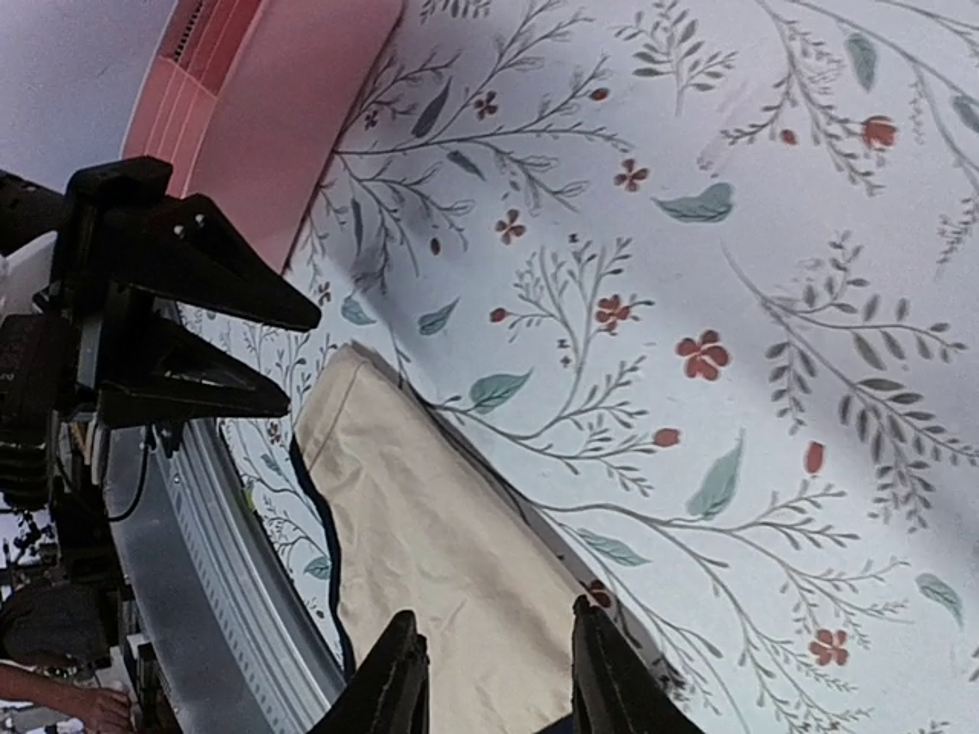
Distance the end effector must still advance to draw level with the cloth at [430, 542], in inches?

The cloth at [430, 542] is 3.9 in ahead.

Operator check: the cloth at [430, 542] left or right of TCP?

From what I can see, left.

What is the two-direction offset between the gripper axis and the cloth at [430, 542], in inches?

The gripper should go 1.1 in to the left and 2.9 in down.

